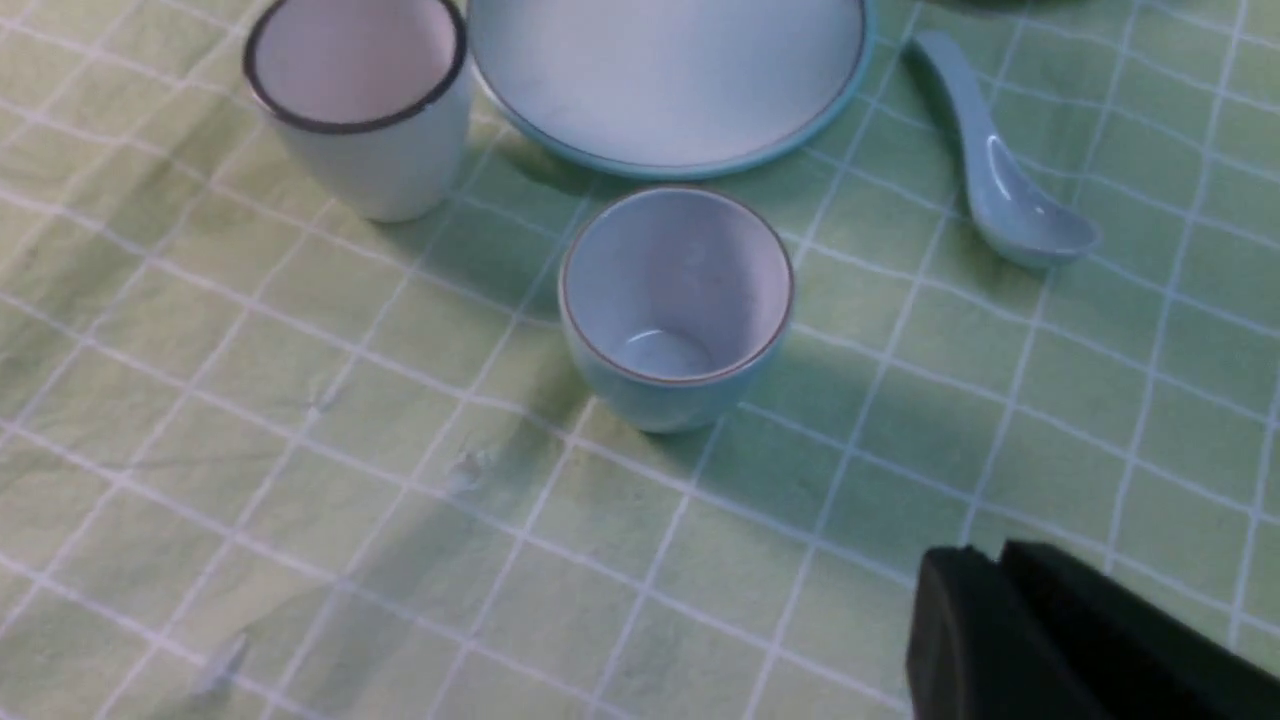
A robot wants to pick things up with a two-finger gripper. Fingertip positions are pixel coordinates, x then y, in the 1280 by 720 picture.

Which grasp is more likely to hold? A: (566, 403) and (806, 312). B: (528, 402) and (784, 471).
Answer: A

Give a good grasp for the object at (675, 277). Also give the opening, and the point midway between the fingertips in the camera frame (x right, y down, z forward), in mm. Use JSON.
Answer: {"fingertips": [[540, 310], [805, 337]], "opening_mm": 90, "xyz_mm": [5, -18, 306]}

